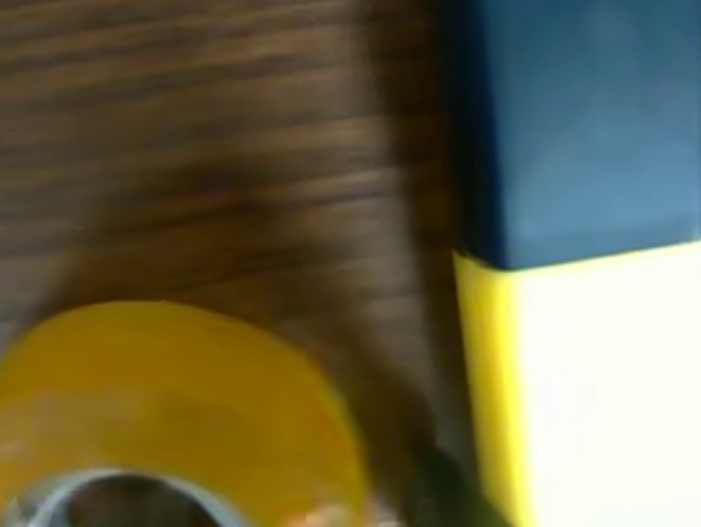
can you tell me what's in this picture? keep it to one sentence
a blurry close-up of a yellow ring-shaped roll, probably tape, next to a dark and bright yellow boxy object on a brown wood-grain surface.
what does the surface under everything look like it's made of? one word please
wood
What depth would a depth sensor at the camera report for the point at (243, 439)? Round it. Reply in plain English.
Maybe 3 in.
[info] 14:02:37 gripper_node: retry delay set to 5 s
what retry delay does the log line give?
5 seconds
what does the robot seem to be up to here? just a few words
maybe handling items on a table
